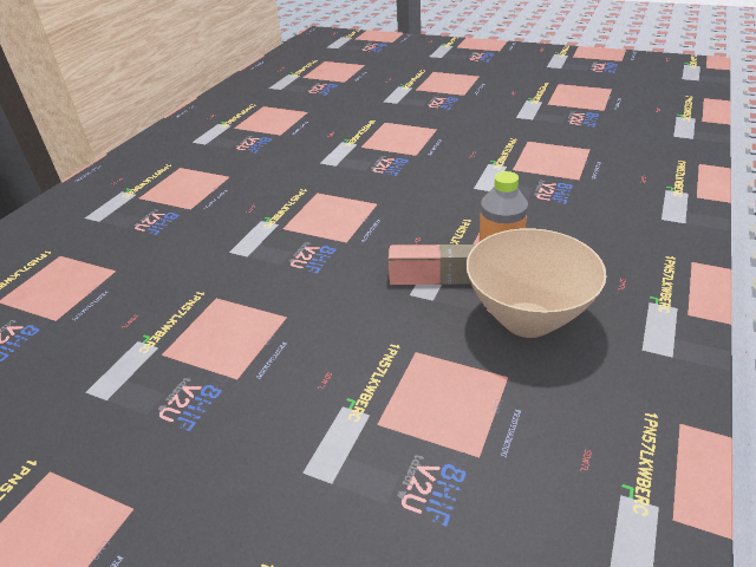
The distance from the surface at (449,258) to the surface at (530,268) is 4 inches.
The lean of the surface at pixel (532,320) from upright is 24°.
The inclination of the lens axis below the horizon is 39°.
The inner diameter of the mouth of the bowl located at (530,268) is 6 inches.
